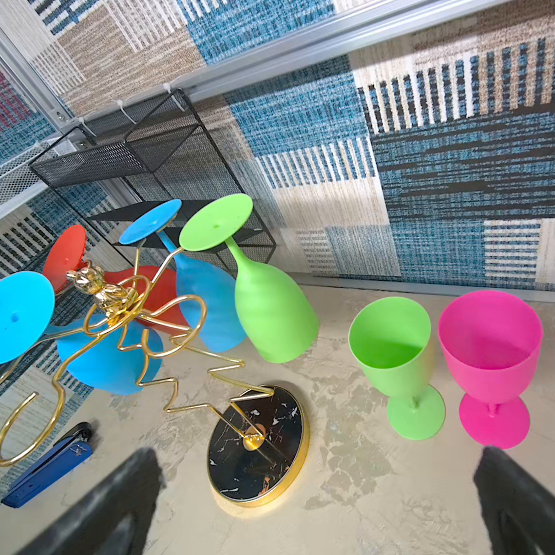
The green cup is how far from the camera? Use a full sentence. The green cup sits 0.376 meters from the camera.
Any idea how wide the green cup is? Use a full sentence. In reality, the green cup is 0.067 meters wide.
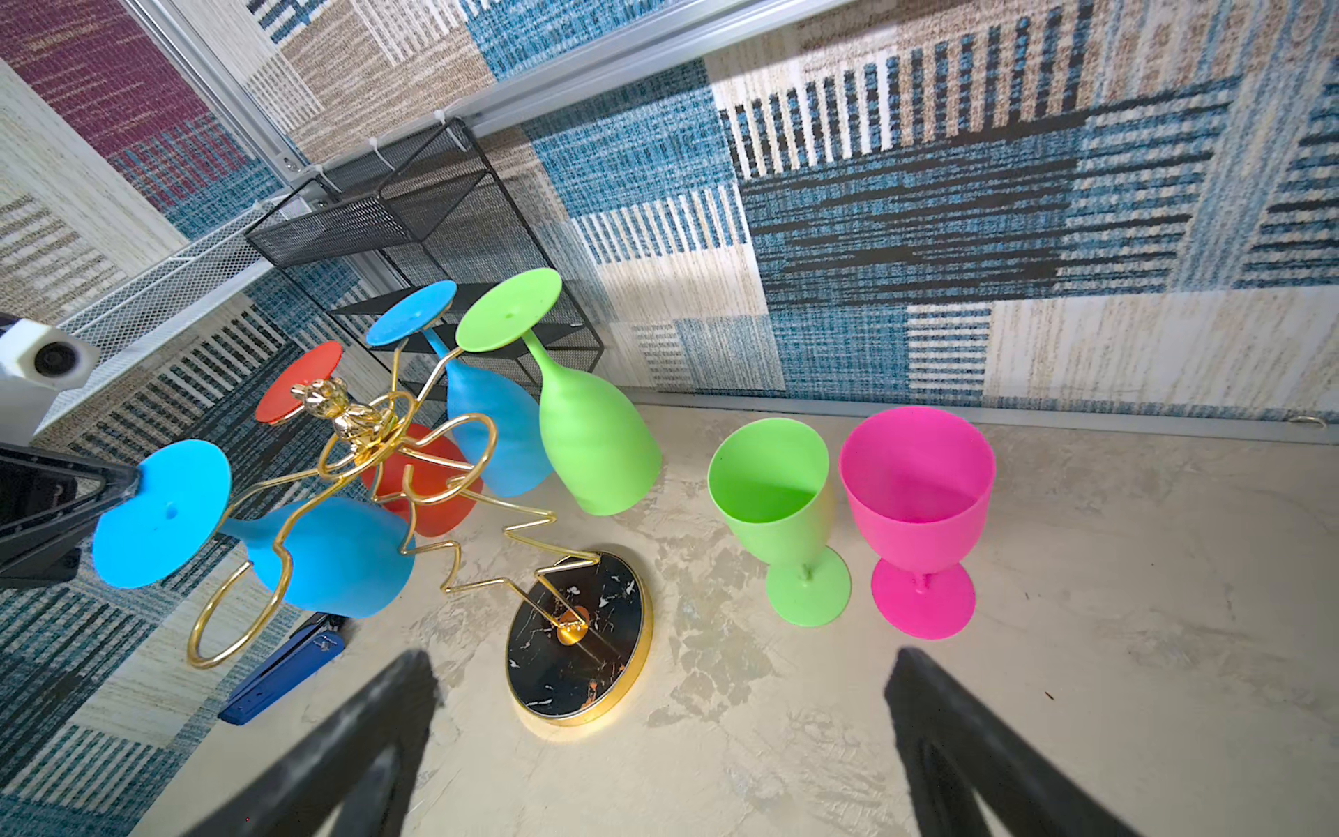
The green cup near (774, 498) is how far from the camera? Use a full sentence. The green cup near (774, 498) sits 0.378 meters from the camera.
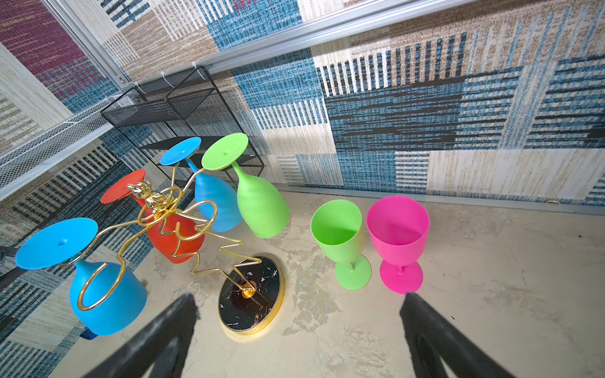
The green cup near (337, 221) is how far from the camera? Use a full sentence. The green cup near (337, 221) sits 0.388 meters from the camera.
